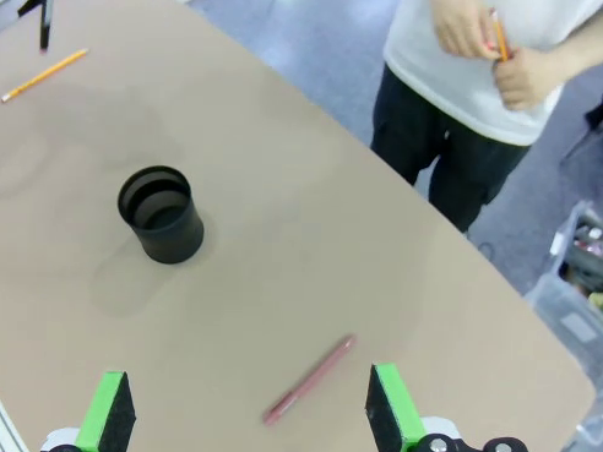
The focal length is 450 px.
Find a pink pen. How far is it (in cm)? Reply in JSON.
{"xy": [273, 414], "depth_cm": 46.8}
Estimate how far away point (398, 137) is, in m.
0.891
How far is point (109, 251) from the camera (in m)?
0.562
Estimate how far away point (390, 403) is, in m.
0.111
